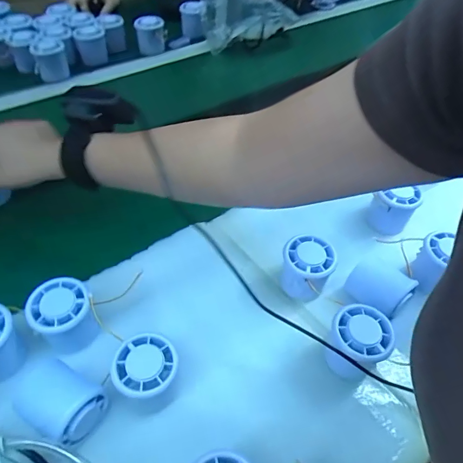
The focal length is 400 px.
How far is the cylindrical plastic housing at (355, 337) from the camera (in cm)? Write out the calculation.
Opposite edges: (358, 304), (358, 379)
Actual span ≈ 7.3 cm
Span in the image = 379 - 304 = 75 px
Depth = focal length * actual span / span in the image = 400 * 7.3 / 75 = 38.9 cm
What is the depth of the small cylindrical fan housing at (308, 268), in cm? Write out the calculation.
Opposite edges: (308, 235), (308, 302)
Actual span ≈ 7.3 cm
Span in the image = 302 - 235 = 67 px
Depth = focal length * actual span / span in the image = 400 * 7.3 / 67 = 43.6 cm
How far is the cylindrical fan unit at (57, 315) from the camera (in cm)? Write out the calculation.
Opposite edges: (48, 280), (72, 353)
Actual span ≈ 7.4 cm
Span in the image = sqrt((72 - 48)^2 + (353 - 280)^2) = 77 px
Depth = focal length * actual span / span in the image = 400 * 7.4 / 77 = 38.4 cm
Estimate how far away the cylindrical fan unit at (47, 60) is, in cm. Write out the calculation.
Opposite edges: (45, 37), (56, 82)
Actual span ≈ 8.5 cm
Span in the image = sqrt((56 - 45)^2 + (82 - 37)^2) = 46 px
Depth = focal length * actual span / span in the image = 400 * 8.5 / 46 = 73.9 cm
